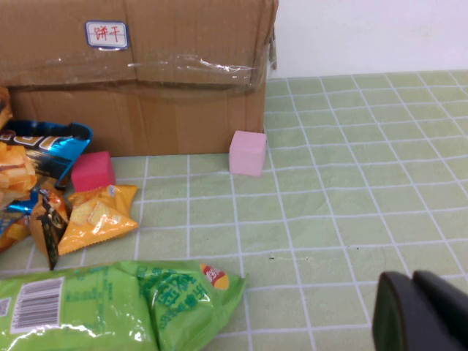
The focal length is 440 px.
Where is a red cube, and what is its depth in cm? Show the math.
Position in the image: (93, 171)
Edges: (71, 174), (112, 167)
Span in the image = sqrt((112 - 71)^2 + (174 - 167)^2) = 42 px
Real span: about 4.4 cm
Distance = focal length * real span / span in the image = 440 * 4.4 / 42 = 46.1 cm
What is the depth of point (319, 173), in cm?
52.5
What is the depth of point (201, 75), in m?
0.46
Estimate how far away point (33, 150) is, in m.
0.44
